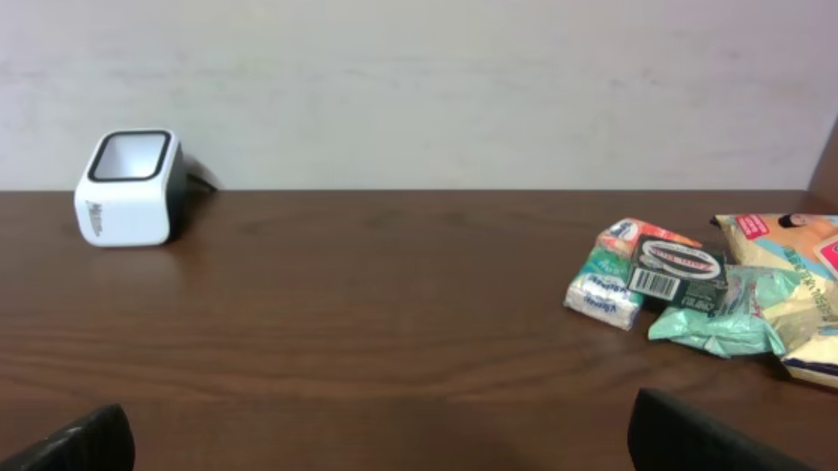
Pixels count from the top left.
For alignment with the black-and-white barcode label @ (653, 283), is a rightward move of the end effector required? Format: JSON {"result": true}
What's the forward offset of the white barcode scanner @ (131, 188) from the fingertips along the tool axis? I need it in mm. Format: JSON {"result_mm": 378}
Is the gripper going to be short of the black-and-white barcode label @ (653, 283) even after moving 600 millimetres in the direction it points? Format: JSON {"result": false}
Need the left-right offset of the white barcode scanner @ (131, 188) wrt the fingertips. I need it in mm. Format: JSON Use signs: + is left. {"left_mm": 230}
